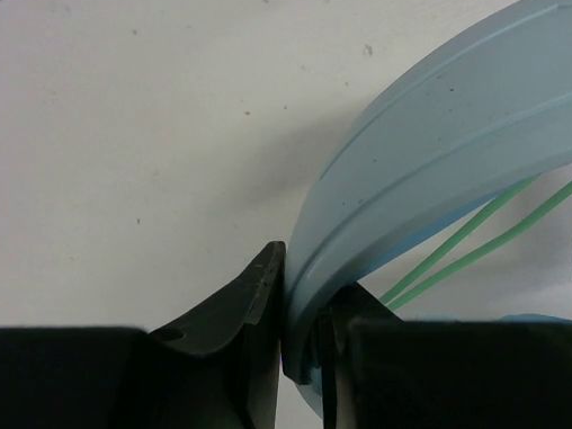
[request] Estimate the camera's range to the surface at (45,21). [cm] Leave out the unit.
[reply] 35.4
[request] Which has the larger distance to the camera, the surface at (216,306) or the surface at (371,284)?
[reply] surface at (371,284)
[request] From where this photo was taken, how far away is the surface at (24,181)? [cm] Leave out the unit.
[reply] 38.6
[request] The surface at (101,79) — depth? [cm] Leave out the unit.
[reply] 35.0
